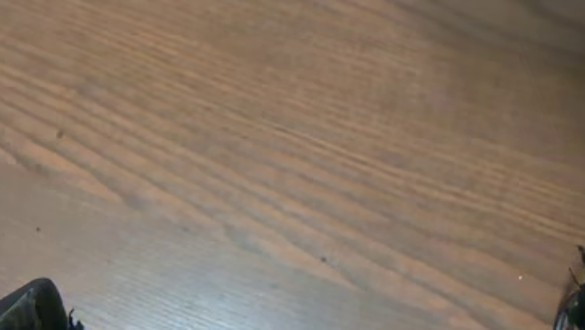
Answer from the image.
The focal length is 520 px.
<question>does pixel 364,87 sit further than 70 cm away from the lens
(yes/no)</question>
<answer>no</answer>
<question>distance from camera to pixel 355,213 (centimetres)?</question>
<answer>The distance from the camera to pixel 355,213 is 37.7 cm.</answer>
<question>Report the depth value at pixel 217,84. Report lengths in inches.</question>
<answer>Seen from the camera, pixel 217,84 lies at a depth of 15.7 in.</answer>
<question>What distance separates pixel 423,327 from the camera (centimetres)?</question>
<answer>Relative to the camera, pixel 423,327 sits at a depth of 36.5 cm.</answer>
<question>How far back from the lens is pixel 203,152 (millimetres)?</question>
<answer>Pixel 203,152 sits 393 mm from the camera.</answer>
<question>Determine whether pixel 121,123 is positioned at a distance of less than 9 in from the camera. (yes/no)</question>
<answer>no</answer>
